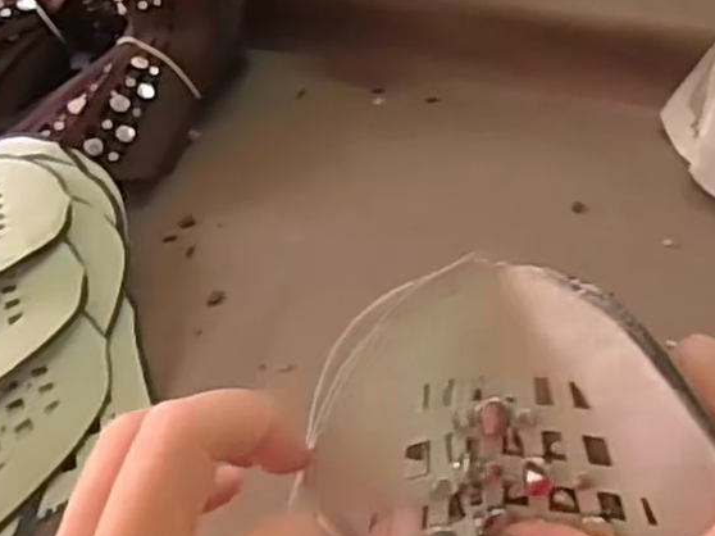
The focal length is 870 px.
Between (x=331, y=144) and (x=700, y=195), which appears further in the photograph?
(x=331, y=144)

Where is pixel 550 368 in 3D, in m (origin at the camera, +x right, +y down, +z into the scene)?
(0.058, 0.030, 0.260)

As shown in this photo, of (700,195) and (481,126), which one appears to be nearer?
(700,195)

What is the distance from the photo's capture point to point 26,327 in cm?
53.8

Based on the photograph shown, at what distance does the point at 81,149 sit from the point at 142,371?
182 mm

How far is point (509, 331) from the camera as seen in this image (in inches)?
10.37

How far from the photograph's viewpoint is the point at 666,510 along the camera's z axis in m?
0.249

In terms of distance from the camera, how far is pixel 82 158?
0.634m

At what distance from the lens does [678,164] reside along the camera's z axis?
0.647 m

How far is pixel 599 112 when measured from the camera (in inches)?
27.24

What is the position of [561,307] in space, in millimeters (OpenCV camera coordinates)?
(60, 11, 252)

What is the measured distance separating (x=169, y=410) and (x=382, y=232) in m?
0.427

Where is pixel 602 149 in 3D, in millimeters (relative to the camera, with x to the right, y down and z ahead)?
(198, -95, 675)

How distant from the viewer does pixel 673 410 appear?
0.243m

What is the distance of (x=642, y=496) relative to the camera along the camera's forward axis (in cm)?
25.2

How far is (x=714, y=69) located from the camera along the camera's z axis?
0.614 metres

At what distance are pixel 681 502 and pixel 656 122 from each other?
487 millimetres

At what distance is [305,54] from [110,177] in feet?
0.742

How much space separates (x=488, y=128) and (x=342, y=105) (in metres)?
0.128

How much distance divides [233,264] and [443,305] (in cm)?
37.8
